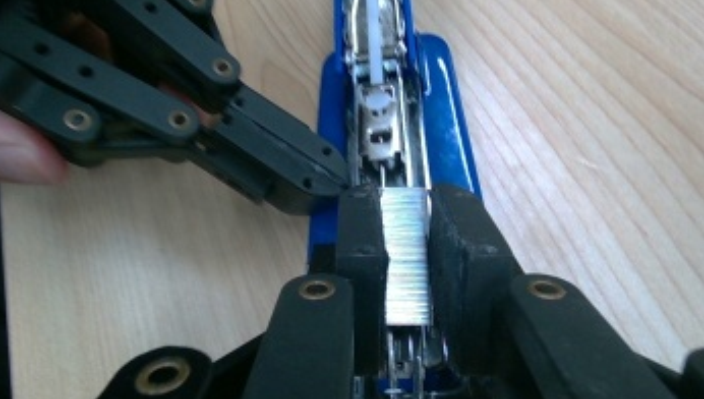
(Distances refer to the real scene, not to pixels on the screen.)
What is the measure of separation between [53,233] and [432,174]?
0.15m

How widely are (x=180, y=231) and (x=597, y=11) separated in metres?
0.18

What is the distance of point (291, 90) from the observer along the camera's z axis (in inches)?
7.08

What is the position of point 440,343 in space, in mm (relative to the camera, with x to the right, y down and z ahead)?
(19, 31, 94)

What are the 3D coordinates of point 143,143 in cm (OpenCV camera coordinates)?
(-5.3, -1.4, 11.4)

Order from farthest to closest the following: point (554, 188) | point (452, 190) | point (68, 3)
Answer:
point (554, 188), point (68, 3), point (452, 190)

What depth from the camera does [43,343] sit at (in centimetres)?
16.1

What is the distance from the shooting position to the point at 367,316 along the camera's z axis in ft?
0.24

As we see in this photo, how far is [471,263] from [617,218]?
0.09 meters

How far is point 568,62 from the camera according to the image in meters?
0.16

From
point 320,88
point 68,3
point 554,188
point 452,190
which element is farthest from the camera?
point 320,88

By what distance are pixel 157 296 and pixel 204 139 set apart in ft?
0.23

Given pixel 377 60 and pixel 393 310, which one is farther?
pixel 377 60

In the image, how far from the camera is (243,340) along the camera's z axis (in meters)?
0.14

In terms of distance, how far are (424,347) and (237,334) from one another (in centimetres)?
7.6

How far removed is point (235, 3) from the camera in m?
0.21

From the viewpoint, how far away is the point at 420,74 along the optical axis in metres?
0.14

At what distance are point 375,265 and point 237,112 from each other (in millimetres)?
66

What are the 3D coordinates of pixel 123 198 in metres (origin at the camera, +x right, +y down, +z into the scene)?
(-0.090, 0.000, 0.178)

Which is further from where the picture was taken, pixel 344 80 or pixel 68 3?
pixel 344 80

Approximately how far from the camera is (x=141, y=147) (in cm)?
11.5

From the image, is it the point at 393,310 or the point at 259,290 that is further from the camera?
the point at 259,290

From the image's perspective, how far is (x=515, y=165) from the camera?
0.15m
